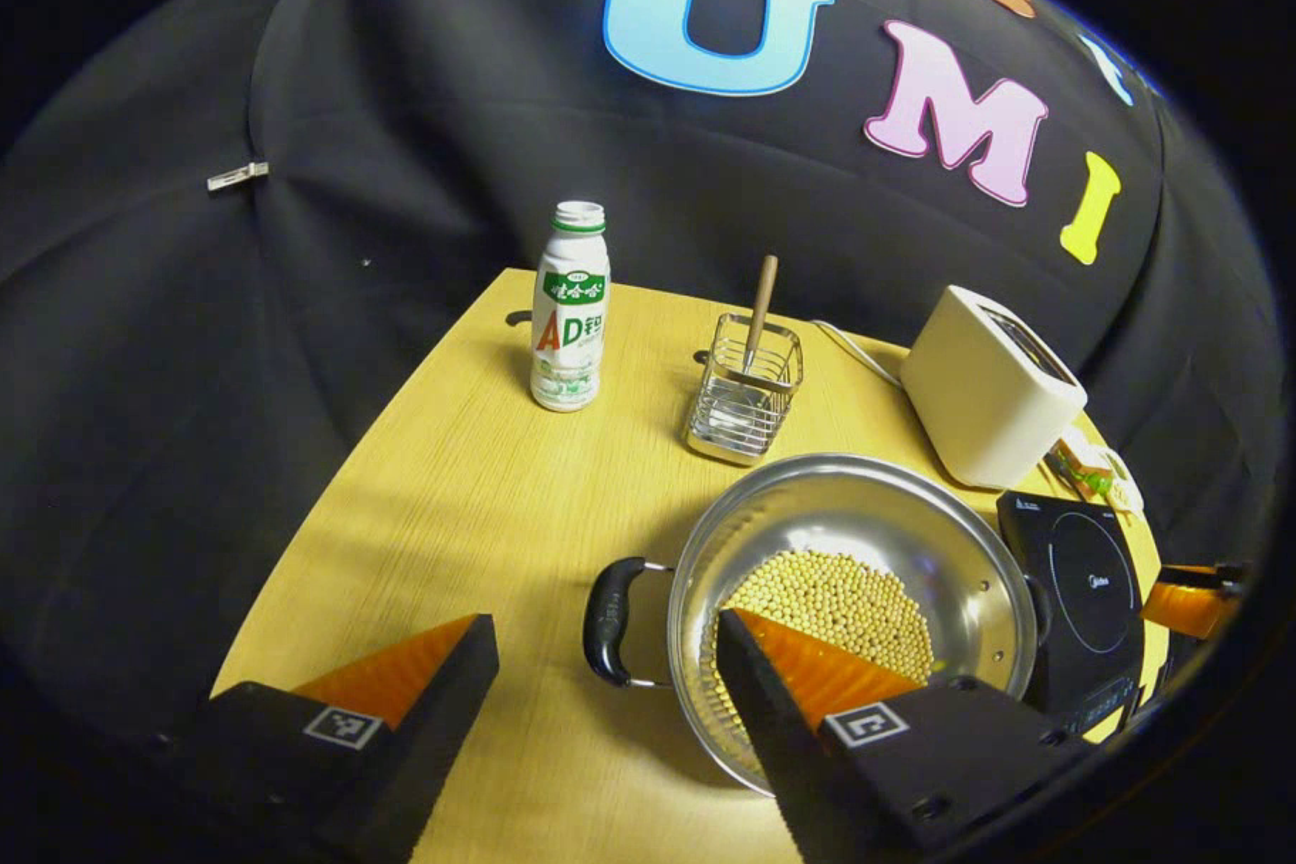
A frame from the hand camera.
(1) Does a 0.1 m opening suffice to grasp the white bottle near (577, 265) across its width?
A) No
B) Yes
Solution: B
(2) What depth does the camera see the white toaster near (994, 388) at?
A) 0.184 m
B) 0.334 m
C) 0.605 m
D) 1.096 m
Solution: B
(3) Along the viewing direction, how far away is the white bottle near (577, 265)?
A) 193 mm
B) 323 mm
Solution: B
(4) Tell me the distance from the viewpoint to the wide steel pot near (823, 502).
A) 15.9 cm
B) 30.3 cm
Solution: B
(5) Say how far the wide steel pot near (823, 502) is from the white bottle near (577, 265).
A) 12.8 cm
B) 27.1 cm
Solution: B
